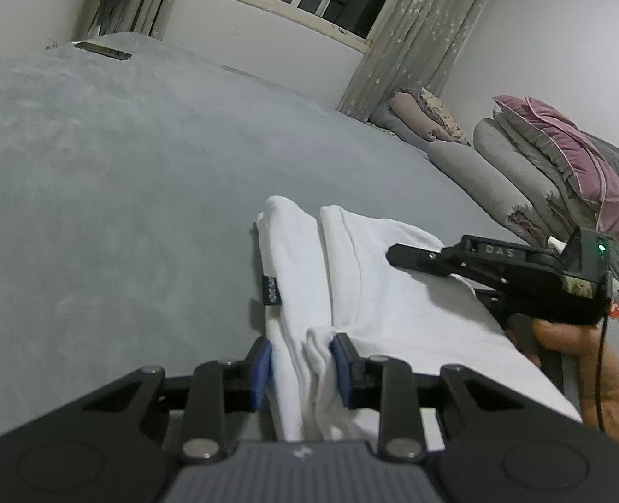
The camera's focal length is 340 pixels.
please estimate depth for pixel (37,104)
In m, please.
0.281 m
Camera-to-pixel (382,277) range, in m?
0.220 m
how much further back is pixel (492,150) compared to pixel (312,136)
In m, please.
0.536 m
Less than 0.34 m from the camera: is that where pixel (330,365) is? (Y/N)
Y
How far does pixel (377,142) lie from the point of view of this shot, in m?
1.092 m
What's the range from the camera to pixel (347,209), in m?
0.420 m
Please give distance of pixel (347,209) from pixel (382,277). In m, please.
0.211 m
